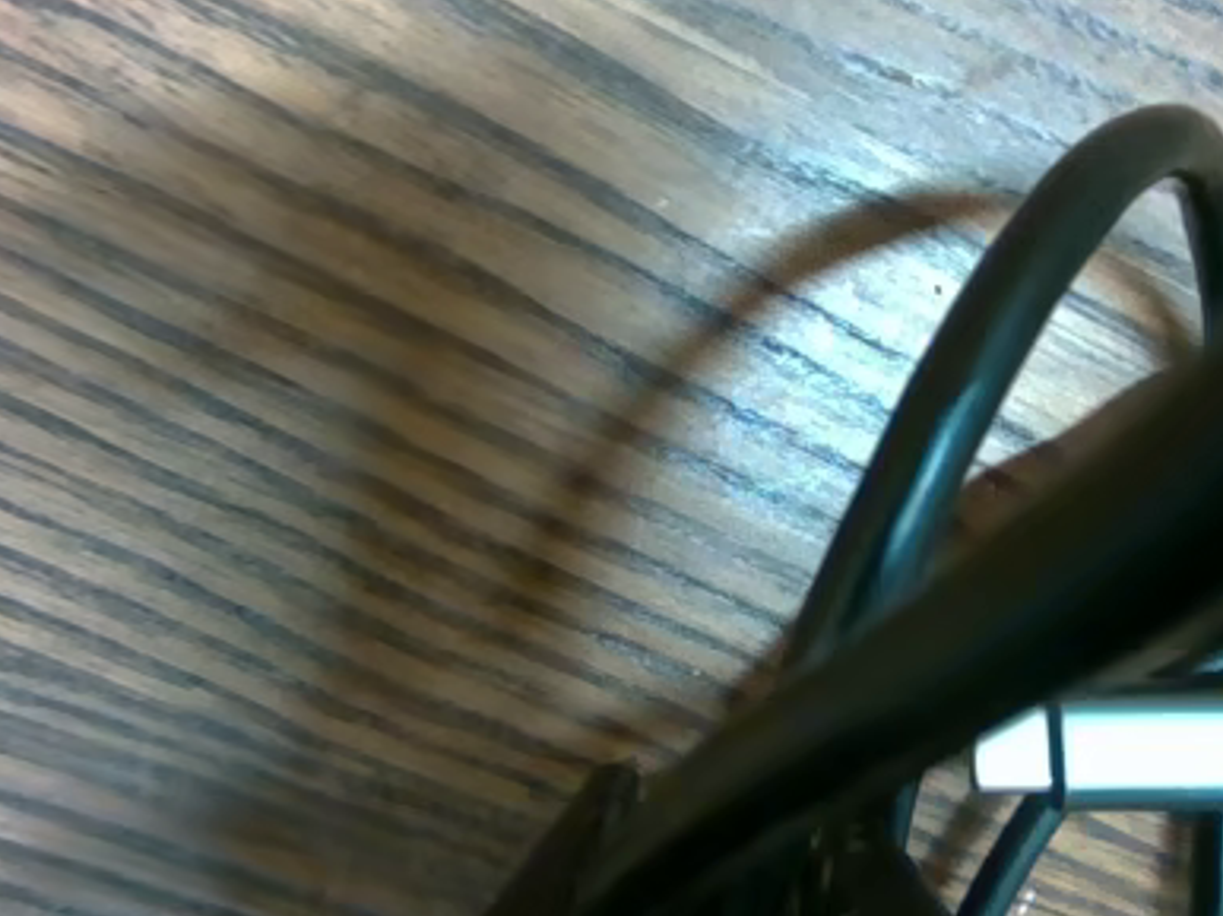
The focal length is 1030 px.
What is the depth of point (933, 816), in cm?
10.3
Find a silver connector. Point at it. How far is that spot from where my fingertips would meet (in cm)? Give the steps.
Where the fingertips would meet: at (724, 827), depth ≈ 9.5 cm
Silver connector: at (1164, 749), depth ≈ 9.6 cm
Forward = object depth - fingertip depth = 9.6 - 9.5 = 0.1 cm
Right of the fingertips ≈ 4.1 cm
Down from the fingertips ≈ -0.7 cm
Distance = sqrt(forward^2 + right^2 + down^2) = sqrt(0.1^2 + 4.1^2 + (-0.7)^2) = 4.2 cm
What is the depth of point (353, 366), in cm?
9.1
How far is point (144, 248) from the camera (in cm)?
8.7
